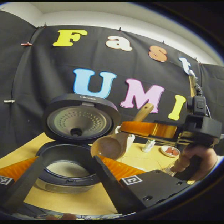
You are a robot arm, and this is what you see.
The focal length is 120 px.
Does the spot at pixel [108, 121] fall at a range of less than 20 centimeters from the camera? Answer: nope
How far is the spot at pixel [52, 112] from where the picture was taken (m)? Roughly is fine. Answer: 0.28 meters
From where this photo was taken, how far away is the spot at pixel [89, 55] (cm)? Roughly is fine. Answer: 78 centimeters
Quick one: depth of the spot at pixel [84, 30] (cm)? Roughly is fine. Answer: 71 centimeters
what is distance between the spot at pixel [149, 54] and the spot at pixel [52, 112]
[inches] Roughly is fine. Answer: 37 inches
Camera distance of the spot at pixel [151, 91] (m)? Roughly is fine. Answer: 0.93 meters
